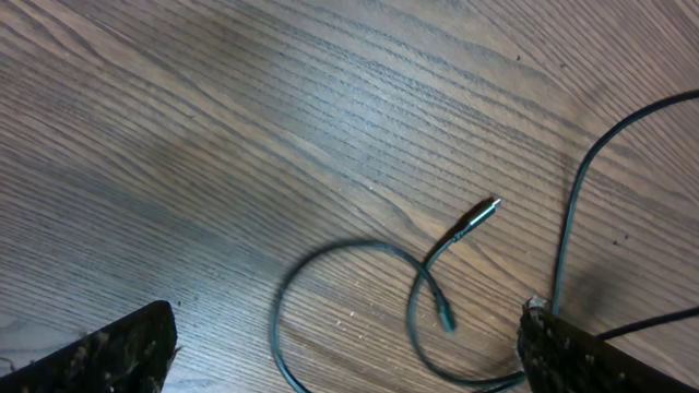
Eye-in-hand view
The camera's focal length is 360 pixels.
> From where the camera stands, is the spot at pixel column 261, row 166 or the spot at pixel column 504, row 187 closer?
spot at pixel column 261, row 166
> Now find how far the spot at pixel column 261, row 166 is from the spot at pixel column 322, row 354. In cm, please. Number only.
13.6
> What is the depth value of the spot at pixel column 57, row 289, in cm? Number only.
19.6
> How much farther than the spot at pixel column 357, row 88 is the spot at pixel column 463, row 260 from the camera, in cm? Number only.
4.4
